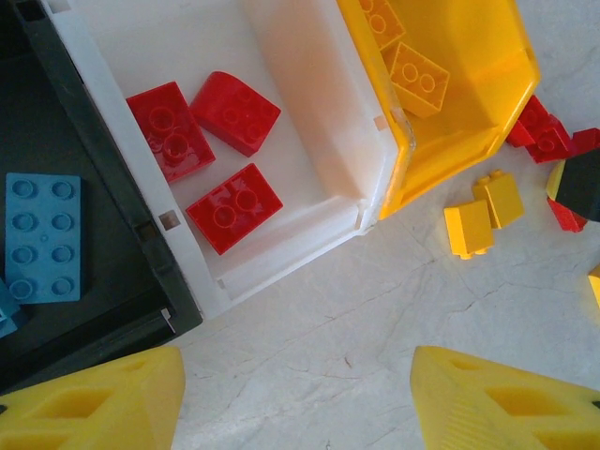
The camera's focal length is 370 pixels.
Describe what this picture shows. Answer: Seen from above, toy bricks are sorted by colour into black, white and yellow bins, with more bricks loose on a pale marbled surface and two yellow gripper fingers at the bottom.
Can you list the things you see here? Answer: There are red, blue and yellow toy bricks, a black bin, a white bin, a yellow bin, and yellow gripper fingers.
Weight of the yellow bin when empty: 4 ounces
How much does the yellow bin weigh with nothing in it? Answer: The yellow bin weighs 4 ounces when empty.
How far is pixel (121, 34) from where the picture was taken? (in centimeters) Round it. Return JSON. Answer: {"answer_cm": 21}
Is pixel (201, 340) farther from the camera than the blue brick near (42, 236), or is it the other way around? Return JSON. Answer: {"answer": "pixel (201, 340)"}
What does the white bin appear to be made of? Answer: It appears to be made of plastic.
Is pixel (405, 300) nearer the camera than pixel (393, 121) is? Return JSON. Answer: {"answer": false}
How far is pixel (399, 272) from where the picture was taken? (in centimeters) Round it. Return JSON. Answer: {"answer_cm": 28}
